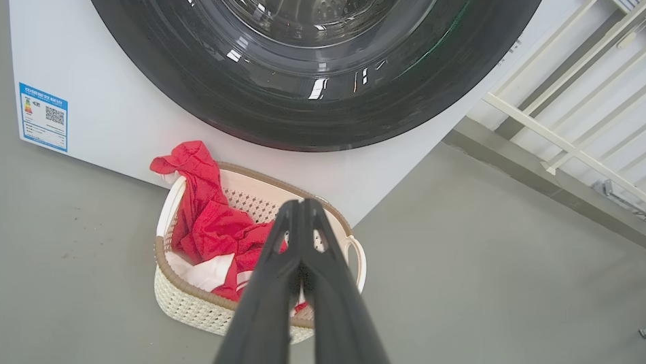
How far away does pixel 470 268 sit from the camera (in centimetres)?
97.1

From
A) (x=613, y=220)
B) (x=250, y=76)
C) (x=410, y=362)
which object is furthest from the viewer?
(x=613, y=220)

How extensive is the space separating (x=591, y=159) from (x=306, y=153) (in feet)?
6.25

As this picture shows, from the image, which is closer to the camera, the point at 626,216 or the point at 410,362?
the point at 410,362

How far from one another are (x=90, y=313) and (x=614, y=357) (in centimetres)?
142.7

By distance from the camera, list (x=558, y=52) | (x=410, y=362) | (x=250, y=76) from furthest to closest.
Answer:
1. (x=558, y=52)
2. (x=410, y=362)
3. (x=250, y=76)

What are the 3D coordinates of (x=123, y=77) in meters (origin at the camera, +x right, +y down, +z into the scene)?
(-0.277, -0.145, 0.441)

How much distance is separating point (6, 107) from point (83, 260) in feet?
1.15

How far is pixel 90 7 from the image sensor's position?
375 millimetres

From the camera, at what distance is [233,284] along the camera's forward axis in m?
0.44

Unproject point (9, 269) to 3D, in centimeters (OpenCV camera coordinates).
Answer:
(-42.2, 11.9, 40.8)

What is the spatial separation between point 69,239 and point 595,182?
97.96 inches

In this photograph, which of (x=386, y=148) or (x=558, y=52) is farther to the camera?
(x=558, y=52)

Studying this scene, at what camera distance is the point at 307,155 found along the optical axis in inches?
21.54

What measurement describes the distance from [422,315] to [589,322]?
769 mm

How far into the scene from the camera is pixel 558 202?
71.79 inches

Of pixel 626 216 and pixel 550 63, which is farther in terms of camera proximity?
pixel 626 216

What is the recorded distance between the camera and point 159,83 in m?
0.41

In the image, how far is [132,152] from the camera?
53.2 centimetres

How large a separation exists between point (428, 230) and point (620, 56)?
1.30m

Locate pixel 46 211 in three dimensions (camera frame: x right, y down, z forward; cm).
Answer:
(-43.0, 4.7, 48.1)

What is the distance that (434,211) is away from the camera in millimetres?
1086

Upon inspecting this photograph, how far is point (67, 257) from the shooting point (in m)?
0.46
